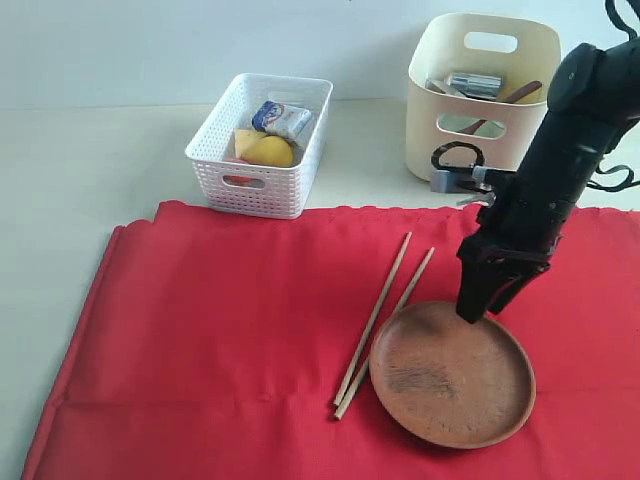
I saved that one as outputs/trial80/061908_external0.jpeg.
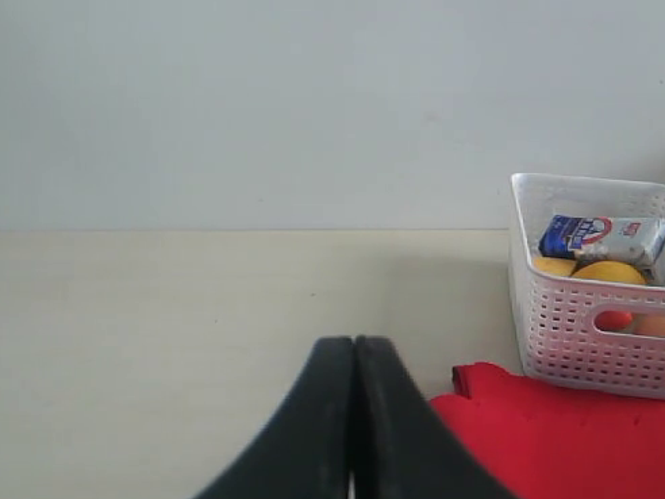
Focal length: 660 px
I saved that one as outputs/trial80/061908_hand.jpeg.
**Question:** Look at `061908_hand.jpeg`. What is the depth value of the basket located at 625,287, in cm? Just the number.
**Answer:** 42.3

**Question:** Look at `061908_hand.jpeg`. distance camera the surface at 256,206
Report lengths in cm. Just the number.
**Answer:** 70.0

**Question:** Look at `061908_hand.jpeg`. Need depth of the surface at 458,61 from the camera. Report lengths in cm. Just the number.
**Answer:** 63.1

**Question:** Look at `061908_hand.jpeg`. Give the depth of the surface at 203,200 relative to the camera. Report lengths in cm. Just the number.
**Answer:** 69.5

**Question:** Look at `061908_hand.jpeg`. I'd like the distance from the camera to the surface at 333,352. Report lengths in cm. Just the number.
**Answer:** 10.9

